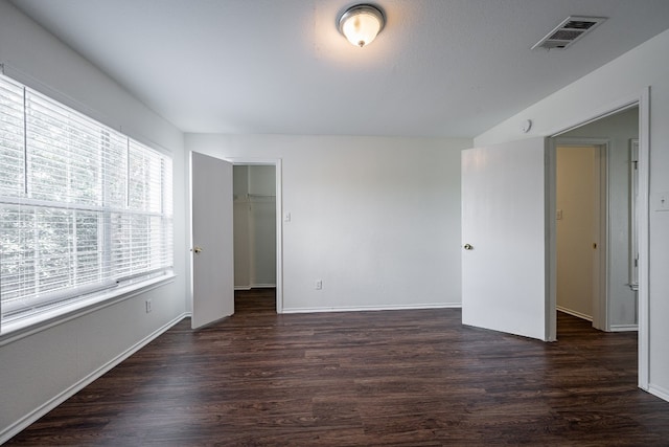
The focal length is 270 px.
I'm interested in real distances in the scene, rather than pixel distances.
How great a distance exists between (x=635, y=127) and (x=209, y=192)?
4710 millimetres

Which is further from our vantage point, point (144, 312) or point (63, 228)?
point (144, 312)

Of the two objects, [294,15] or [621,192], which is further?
[621,192]

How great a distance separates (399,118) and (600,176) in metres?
2.25

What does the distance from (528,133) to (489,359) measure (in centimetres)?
228

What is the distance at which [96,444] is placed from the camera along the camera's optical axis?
145cm

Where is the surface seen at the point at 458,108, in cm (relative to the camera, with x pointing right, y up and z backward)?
(128, 118, -281)

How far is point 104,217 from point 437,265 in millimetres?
3660

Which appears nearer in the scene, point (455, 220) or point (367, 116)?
point (367, 116)

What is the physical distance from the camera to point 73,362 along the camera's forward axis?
1.85 metres

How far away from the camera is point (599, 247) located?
9.66 ft

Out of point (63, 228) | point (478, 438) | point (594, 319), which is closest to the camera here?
point (478, 438)

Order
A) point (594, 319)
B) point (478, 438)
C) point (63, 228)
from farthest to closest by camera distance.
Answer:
point (594, 319), point (63, 228), point (478, 438)

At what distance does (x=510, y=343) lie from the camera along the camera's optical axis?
8.63ft

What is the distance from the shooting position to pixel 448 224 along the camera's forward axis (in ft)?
12.3

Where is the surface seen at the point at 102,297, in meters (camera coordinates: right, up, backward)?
(-1.77, -0.57, -2.09)

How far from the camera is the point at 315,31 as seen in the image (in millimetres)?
1653

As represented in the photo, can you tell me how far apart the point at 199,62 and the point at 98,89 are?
86cm

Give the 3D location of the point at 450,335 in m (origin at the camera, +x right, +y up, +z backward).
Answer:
(1.19, -1.16, -2.82)

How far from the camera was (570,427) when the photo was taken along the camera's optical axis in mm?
1549

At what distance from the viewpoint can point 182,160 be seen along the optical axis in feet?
11.3

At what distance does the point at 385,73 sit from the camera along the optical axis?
213 cm

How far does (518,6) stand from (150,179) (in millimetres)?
3286
